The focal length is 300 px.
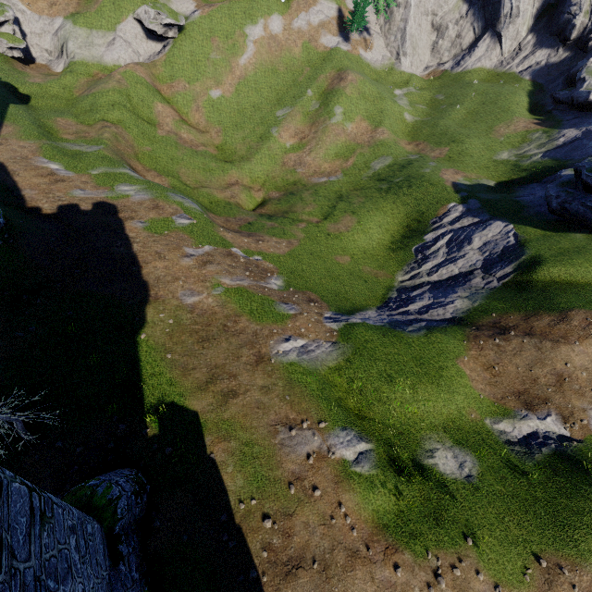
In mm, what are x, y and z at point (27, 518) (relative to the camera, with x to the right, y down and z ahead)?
(-4518, 3740, 4977)

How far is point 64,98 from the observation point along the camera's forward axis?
134ft

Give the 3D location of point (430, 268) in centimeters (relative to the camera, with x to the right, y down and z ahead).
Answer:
(1415, -287, 3112)

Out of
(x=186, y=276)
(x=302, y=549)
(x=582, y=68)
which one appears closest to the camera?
(x=302, y=549)

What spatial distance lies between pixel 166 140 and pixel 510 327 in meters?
46.1

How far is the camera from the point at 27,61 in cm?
4456

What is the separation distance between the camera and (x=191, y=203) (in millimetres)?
30109

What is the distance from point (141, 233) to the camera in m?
24.3

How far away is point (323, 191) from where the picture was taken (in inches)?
1645

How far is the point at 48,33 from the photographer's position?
45.2 meters

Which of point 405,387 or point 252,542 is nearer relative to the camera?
point 252,542

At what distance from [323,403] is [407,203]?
3123cm

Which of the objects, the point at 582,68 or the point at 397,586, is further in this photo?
the point at 582,68

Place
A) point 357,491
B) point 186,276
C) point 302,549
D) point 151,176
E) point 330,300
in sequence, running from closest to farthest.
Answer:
1. point 302,549
2. point 357,491
3. point 186,276
4. point 330,300
5. point 151,176

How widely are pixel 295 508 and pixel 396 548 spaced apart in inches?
168

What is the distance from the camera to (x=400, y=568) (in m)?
11.3

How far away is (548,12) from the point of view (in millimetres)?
52031

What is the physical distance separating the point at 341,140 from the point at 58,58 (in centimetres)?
4525

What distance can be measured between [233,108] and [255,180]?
1511 centimetres

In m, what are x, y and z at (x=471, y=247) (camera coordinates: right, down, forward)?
(17.89, -4.96, 30.20)

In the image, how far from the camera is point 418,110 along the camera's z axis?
53719mm

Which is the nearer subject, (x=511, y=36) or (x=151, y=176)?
(x=151, y=176)

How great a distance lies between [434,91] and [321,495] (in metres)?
69.8
